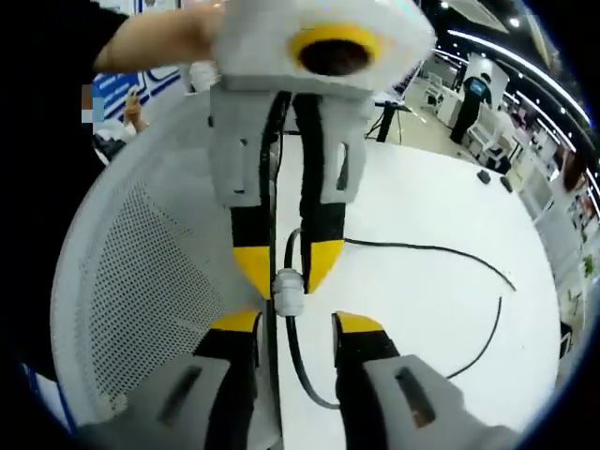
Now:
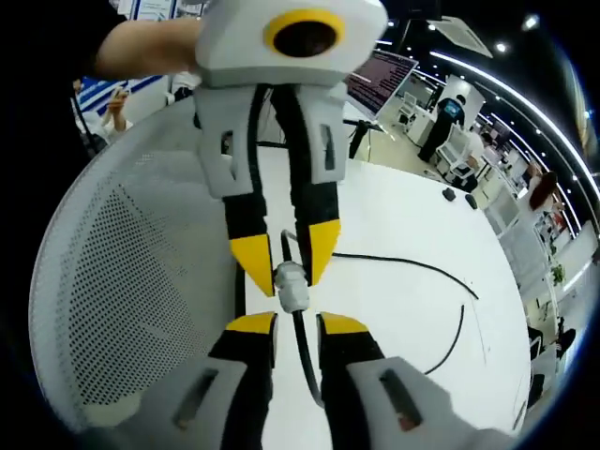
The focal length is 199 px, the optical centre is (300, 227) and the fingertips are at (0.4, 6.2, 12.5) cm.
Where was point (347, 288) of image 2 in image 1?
[374, 279]
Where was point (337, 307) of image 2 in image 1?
[364, 300]
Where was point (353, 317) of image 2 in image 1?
[369, 315]
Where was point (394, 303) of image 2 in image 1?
[426, 295]
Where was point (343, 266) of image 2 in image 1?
[371, 255]
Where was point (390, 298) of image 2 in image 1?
[422, 290]
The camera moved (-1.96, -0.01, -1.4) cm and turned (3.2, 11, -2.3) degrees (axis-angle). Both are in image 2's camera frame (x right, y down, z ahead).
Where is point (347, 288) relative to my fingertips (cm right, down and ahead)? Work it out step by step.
Match in image 1: (374, 279)
Lens distortion: too large to triangulate
Estimated depth ≈ 32.0 cm
Right of the camera ≈ 7.9 cm
Down from the camera ≈ 10.3 cm
From the fingertips = (right, down, depth) - fingertips = (7.9, 10.3, 32.0) - (0.4, 6.2, 12.5) = (7.5, 4.1, 19.5) cm
Between the fingers? no
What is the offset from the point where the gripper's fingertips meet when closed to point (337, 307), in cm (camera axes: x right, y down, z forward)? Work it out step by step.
Match in image 1: (364, 300)
Lens distortion: too large to triangulate
Estimated depth ≈ 29.4 cm
Right of the camera ≈ 6.0 cm
Down from the camera ≈ 12.7 cm
From the fingertips = (right, down, depth) - fingertips = (6.0, 12.7, 29.4) - (0.4, 6.2, 12.5) = (5.6, 6.5, 16.9) cm
Between the fingers? no
